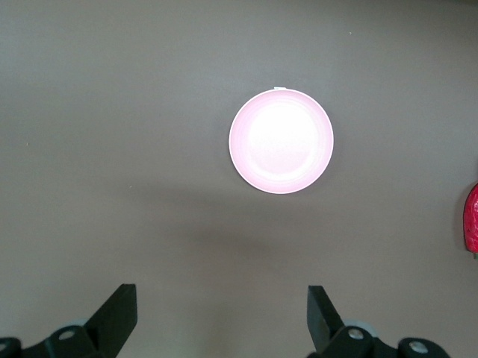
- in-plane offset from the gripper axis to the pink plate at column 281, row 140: 8.7 cm to the right, then 10.8 cm up
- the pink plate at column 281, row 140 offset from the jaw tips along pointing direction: 41.2 cm
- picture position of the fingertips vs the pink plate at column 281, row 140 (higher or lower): lower
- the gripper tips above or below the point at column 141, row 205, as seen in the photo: below
